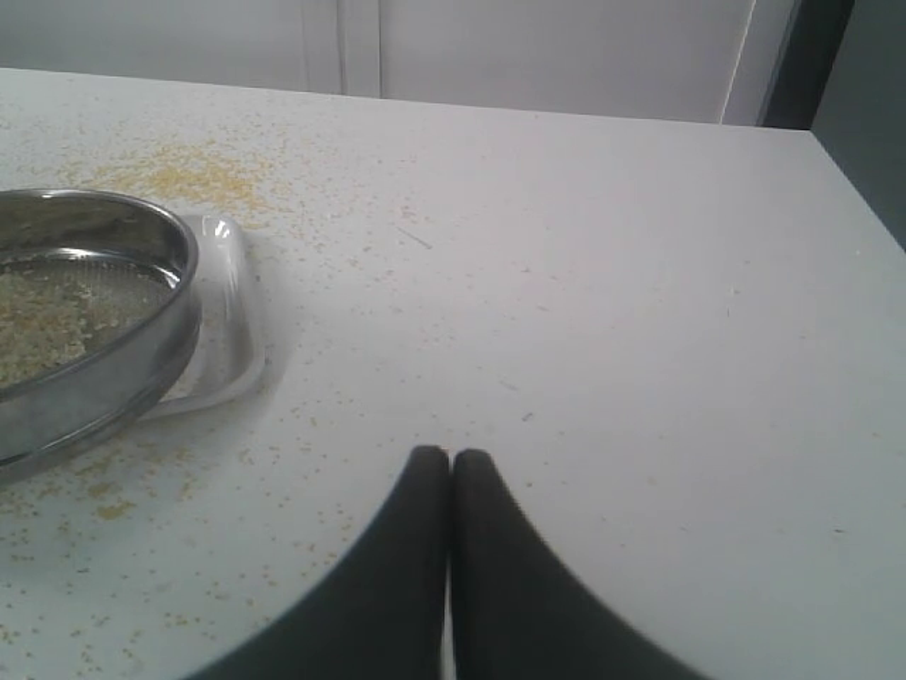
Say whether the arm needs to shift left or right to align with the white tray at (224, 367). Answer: left
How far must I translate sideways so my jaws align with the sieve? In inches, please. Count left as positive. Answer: +7.8
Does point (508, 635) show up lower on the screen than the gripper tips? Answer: yes
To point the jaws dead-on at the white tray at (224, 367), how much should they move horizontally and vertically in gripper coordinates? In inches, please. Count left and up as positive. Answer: [+4.7, -3.5]
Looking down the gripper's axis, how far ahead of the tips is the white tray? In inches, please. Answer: 9.5
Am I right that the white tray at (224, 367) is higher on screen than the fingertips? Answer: yes
